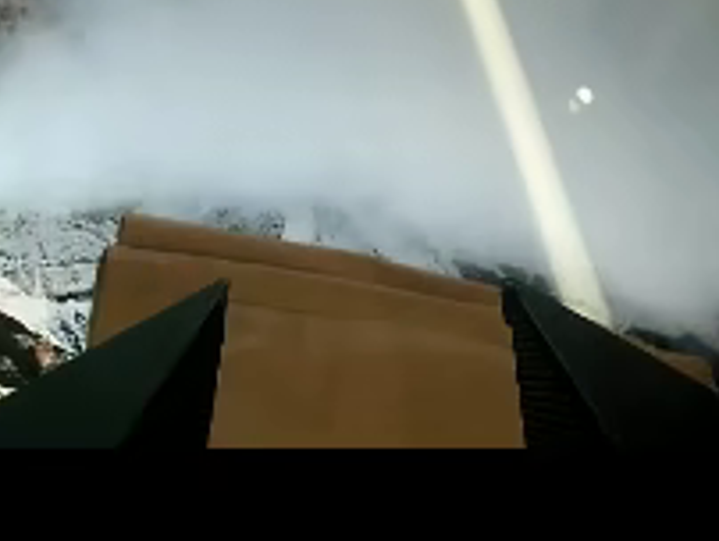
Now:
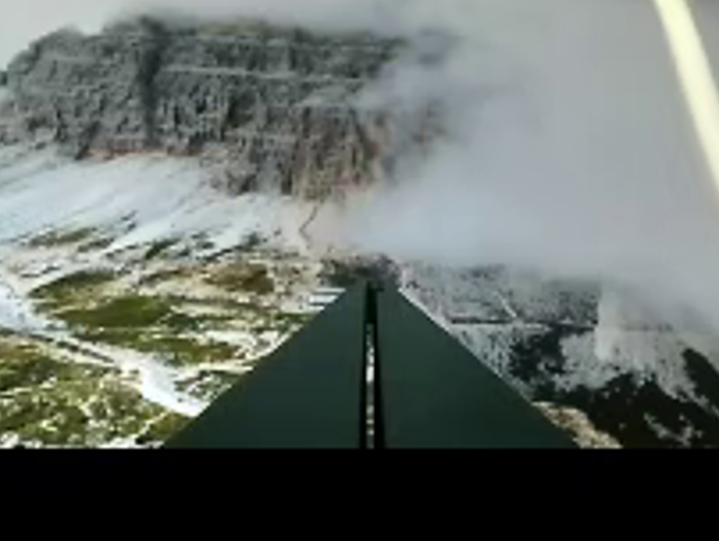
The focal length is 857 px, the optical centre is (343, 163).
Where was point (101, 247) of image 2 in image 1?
out of view
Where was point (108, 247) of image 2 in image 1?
out of view
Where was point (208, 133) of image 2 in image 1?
out of view
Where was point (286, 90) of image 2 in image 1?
out of view
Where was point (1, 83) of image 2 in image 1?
out of view
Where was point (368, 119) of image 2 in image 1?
out of view
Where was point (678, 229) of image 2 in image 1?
[381, 120]
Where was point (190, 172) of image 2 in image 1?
out of view
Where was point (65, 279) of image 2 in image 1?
out of view
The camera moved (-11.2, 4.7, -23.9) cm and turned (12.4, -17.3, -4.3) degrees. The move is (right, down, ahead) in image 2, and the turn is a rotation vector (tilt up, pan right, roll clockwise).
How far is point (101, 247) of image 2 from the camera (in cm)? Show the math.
In image 1: out of view, so can't triangulate
Depth by eye ~ 69.9 cm
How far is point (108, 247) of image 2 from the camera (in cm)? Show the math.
In image 1: out of view, so can't triangulate
Depth by eye ~ 70.1 cm
